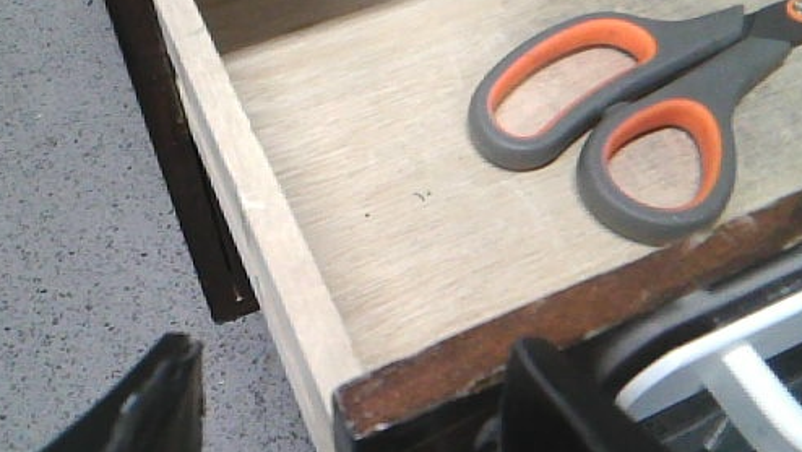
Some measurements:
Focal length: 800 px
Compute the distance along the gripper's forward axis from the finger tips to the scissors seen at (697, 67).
~15.1 cm.
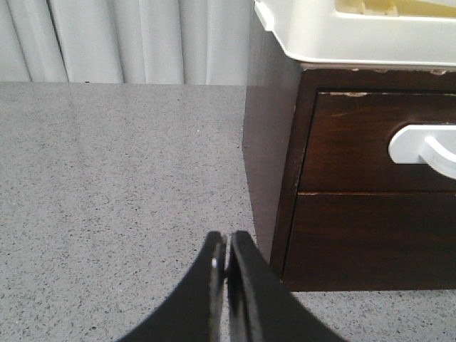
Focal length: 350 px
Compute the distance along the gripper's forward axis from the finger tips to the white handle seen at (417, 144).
~12.7 cm.
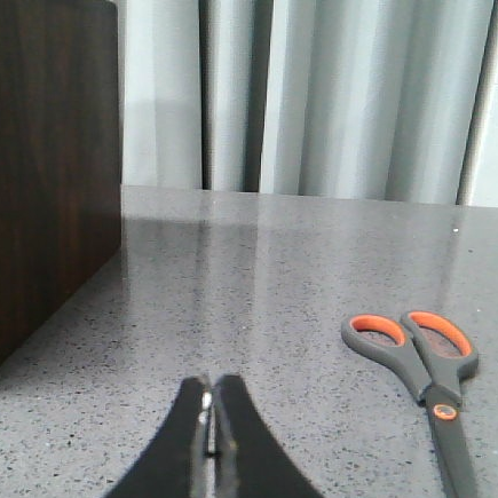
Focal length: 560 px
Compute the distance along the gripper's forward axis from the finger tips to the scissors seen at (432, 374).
~17.2 cm.
